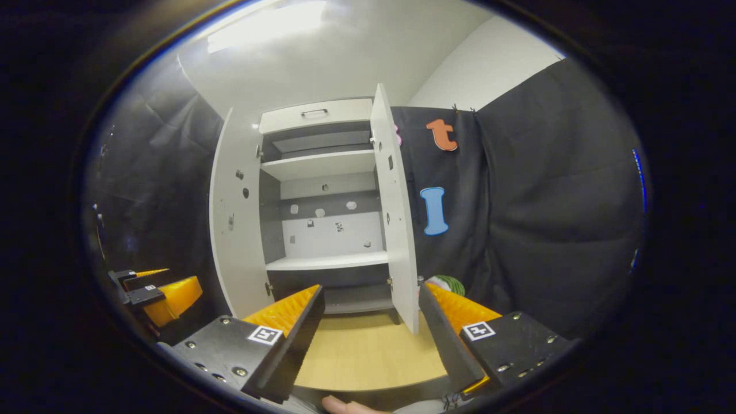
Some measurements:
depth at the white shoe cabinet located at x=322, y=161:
678 millimetres
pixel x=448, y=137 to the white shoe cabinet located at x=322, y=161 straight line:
824 millimetres
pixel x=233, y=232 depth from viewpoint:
413 millimetres
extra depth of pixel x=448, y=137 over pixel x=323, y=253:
172 millimetres
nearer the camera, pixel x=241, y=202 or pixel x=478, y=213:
Pixel x=241, y=202
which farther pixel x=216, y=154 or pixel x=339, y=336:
Pixel x=339, y=336
